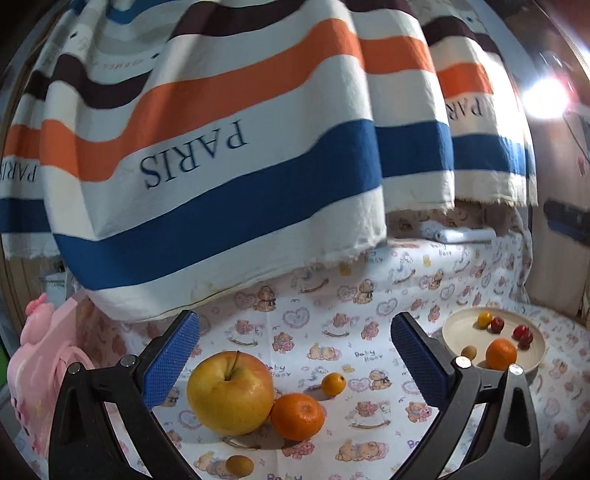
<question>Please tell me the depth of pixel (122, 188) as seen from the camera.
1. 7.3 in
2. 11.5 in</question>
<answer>1</answer>
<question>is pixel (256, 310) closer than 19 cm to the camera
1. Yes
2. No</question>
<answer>2</answer>
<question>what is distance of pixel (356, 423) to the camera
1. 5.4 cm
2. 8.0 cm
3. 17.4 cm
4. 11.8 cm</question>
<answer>3</answer>
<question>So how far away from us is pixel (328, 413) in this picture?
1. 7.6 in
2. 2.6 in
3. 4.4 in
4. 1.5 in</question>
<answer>1</answer>
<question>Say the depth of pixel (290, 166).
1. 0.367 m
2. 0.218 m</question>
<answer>2</answer>
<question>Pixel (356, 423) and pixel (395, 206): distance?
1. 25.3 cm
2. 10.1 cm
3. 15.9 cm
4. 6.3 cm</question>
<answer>1</answer>
